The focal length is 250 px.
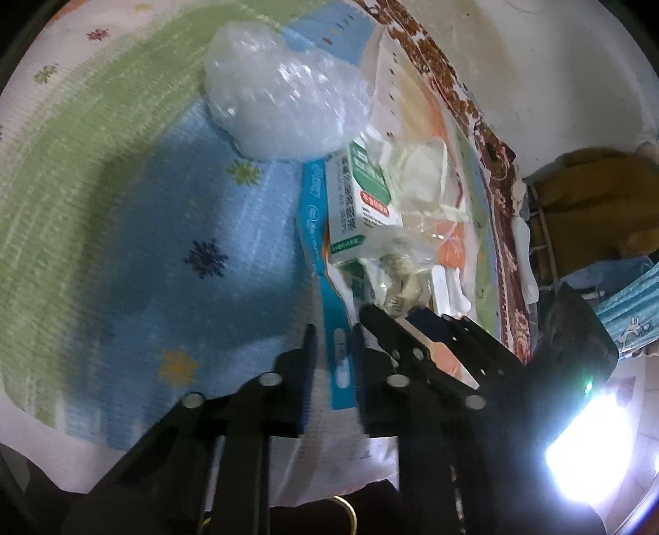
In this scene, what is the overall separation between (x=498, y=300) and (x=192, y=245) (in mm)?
659

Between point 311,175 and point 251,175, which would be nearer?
point 251,175

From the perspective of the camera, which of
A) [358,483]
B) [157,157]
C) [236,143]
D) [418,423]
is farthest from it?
[358,483]

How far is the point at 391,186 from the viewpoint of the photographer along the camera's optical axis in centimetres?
20.5

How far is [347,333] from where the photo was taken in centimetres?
14.0

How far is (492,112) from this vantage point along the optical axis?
808 millimetres

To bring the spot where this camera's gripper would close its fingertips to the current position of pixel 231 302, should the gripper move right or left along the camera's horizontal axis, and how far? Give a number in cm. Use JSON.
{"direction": "left", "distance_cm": 5.4}

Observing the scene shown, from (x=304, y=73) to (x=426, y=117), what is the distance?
44.8 centimetres

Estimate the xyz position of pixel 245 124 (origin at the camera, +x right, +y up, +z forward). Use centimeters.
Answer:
(-4.6, 7.7, 11.0)

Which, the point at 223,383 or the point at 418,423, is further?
the point at 223,383

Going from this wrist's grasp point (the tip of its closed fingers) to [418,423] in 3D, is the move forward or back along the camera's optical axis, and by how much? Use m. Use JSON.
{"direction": "back", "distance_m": 0.071}

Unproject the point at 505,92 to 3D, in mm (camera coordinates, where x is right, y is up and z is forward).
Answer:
(747, 782, 691)

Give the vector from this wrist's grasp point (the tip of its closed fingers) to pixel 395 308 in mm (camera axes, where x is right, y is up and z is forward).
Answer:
(40, 12, 26)

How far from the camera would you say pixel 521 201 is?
3.149 feet

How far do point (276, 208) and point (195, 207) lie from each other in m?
0.052

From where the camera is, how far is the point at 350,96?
0.116 m

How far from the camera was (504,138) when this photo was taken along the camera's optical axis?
2.966ft

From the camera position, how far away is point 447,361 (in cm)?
29.5

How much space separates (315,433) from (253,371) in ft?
0.202

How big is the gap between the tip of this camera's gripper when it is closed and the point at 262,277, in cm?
5.3

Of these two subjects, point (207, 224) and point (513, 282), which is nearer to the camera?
point (207, 224)

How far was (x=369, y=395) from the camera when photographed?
77 mm

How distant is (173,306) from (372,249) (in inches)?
4.32

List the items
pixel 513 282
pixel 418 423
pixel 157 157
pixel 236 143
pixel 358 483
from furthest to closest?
pixel 513 282, pixel 358 483, pixel 236 143, pixel 157 157, pixel 418 423

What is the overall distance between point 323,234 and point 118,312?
12.9cm

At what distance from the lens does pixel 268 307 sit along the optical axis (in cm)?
14.0

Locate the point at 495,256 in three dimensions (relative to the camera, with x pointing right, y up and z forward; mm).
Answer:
(465, 45, 619)
